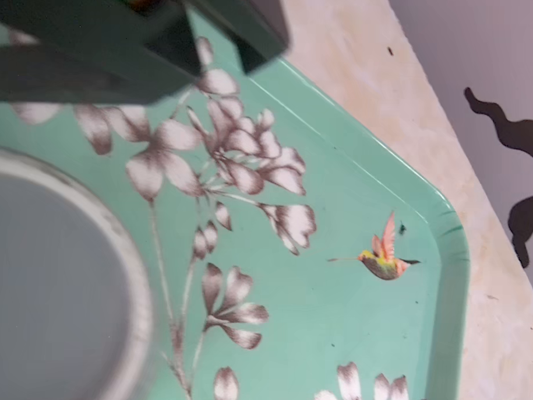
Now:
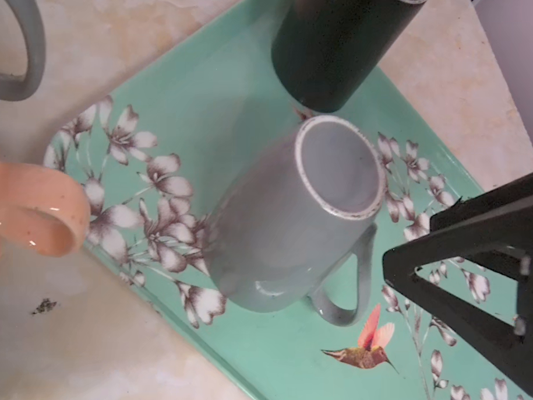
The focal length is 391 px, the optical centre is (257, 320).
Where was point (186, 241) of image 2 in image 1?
out of view
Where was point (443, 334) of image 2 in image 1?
[233, 336]
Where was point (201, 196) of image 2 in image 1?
out of view
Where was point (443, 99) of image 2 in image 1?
out of view
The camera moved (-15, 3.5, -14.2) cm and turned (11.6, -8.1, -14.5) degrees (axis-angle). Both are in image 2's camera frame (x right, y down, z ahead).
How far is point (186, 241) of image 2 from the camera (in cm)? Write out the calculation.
Same point in image 1: out of view, so can't triangulate
Estimated depth: about 25.6 cm
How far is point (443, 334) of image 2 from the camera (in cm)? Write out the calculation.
Same point in image 1: (233, 336)
Lens distortion: small
With the camera's turn undone = (233, 336) rotated by (-11.6, 8.1, 14.5) degrees = (275, 417)
Shift in x = 275 - 443 = -168 px
Pixels from centre = 275 - 257 = 18 px
Depth = (focal length * move right - pixels from centre * move ahead) / shift = (391 * (-15) - 18 * (-14.2)) / (-168) = (-5865 - (-255.6)) / (-168) = -5609.4 / (-168) = 33.4 cm
